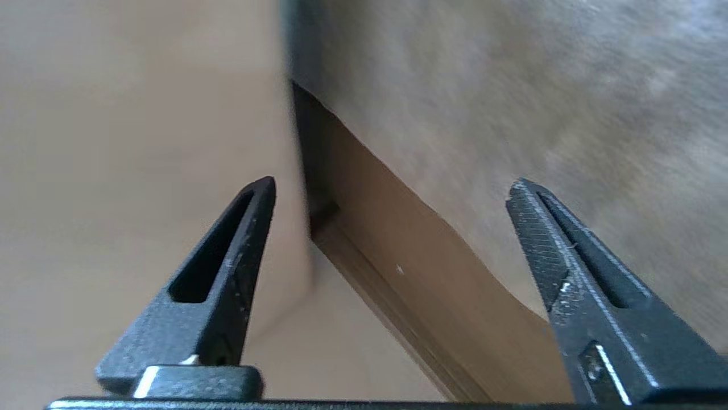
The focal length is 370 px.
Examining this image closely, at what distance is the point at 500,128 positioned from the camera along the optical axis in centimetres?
34.7

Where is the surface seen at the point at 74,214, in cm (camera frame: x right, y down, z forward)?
(-23.1, 0.7, 28.9)

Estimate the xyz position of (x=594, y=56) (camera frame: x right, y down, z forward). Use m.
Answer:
(0.157, -0.103, 0.247)

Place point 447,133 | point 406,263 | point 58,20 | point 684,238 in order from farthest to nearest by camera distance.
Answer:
point 406,263 > point 447,133 > point 684,238 > point 58,20

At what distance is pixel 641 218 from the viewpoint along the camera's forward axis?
0.934 feet

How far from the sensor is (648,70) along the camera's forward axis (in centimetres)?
22.8

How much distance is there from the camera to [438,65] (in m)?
0.365

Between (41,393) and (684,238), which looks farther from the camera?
(41,393)

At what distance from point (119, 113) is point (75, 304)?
0.226 metres

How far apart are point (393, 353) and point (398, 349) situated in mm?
15

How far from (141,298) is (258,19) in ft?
1.127

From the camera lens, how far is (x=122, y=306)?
41.6 cm

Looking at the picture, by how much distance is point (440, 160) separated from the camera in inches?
17.70

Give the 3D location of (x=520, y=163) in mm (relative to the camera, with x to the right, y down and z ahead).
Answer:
(150, -41, 352)

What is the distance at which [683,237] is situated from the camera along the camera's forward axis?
266mm

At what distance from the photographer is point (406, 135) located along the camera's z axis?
477mm

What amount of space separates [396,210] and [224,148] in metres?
0.352

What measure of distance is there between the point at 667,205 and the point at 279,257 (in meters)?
0.509

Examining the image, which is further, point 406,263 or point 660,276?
point 406,263

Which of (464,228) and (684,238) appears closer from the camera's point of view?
(684,238)

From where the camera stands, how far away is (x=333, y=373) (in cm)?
78.6

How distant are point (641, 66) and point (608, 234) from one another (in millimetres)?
147

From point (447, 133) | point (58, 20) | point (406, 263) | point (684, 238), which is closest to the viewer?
point (58, 20)
